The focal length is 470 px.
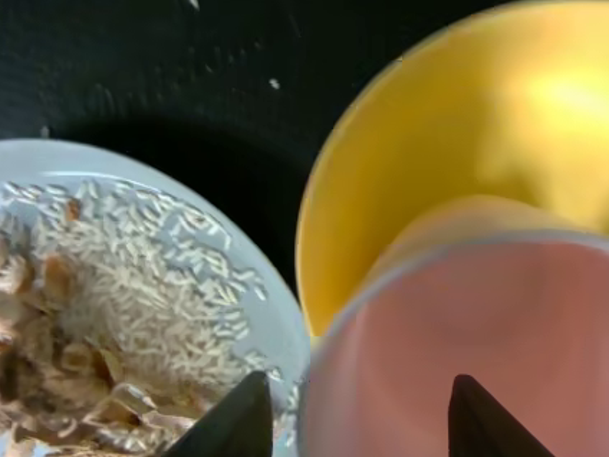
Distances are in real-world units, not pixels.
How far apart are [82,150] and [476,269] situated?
12.9 centimetres

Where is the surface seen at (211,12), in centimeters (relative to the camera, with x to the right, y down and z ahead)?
(-3.0, -7.0, 15.4)

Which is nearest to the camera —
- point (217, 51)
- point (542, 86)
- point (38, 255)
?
point (542, 86)

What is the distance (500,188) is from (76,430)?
172 mm

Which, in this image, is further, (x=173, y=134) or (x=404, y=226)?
(x=173, y=134)

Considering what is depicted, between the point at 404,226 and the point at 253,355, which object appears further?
the point at 253,355

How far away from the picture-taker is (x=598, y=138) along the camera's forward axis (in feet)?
0.43

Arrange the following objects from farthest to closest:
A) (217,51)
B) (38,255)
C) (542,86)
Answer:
(38,255), (217,51), (542,86)

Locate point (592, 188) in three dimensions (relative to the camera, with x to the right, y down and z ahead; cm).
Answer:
(9.0, -1.2, 13.6)

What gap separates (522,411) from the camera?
12.3 cm

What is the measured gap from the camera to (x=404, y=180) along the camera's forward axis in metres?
0.14

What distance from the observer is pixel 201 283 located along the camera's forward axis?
6.71 inches

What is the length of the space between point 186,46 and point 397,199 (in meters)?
0.09

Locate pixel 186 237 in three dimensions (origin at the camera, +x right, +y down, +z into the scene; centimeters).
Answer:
(-4.1, 0.3, 16.7)

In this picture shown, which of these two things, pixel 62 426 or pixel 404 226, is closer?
pixel 404 226

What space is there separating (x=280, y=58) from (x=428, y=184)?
6.3 centimetres

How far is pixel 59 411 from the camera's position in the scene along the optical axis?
156 millimetres

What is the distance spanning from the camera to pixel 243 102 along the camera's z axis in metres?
0.16

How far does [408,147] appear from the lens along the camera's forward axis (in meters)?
0.14

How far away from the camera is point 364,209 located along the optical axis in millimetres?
131

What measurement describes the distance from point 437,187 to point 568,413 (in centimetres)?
7.2

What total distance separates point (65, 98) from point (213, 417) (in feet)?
0.46

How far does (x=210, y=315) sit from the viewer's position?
172 millimetres
